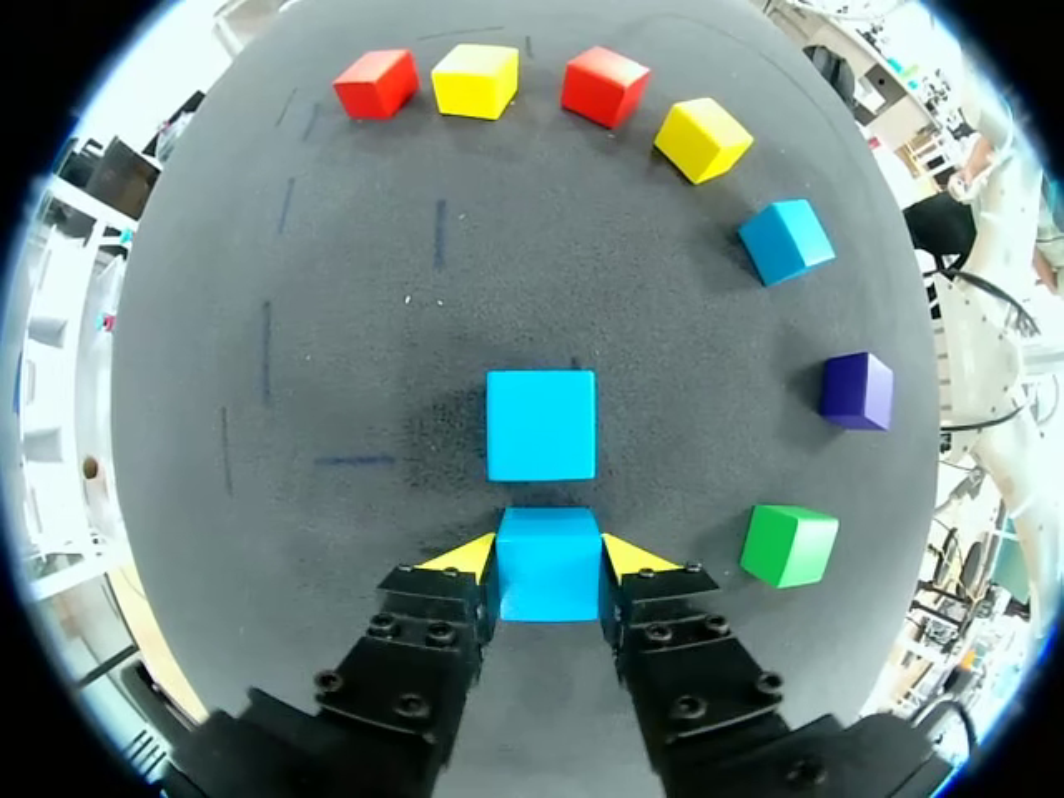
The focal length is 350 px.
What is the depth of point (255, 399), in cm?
11.4
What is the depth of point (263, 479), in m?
0.114
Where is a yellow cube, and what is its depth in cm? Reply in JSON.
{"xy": [704, 140], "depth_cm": 10.6}
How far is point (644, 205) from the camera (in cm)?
13.0
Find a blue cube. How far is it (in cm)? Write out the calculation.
Location: (541, 411)
Opposite edges: (487, 426), (596, 426)
Size in the image = 596 − 487 = 109 px
Actual size ≈ 3.0 cm
Depth = focal length × actual size / size in the image = 350 × 3.0 / 109 = 9.6 cm
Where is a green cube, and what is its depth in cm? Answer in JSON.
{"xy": [788, 539], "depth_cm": 10.5}
